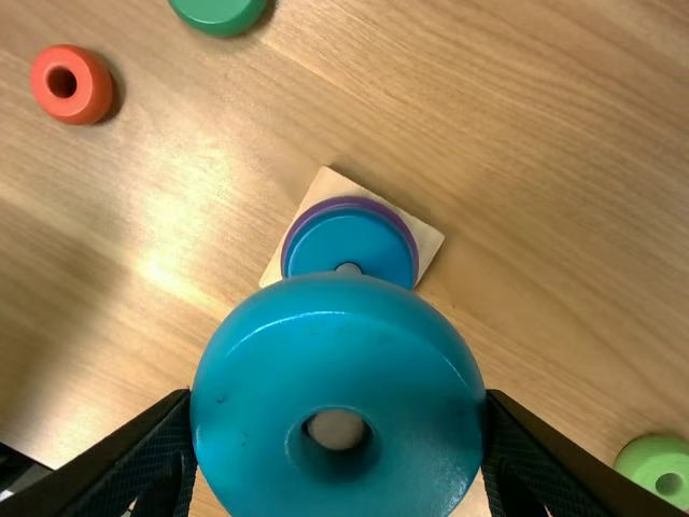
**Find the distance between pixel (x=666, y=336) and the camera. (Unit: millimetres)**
273

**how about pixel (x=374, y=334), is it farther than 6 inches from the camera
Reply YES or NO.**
NO

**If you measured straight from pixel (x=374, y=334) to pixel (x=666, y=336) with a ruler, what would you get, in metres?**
0.291

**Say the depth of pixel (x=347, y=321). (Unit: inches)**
3.0

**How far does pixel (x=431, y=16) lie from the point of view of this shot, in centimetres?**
23.7

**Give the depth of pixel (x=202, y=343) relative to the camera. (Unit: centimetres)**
28.5

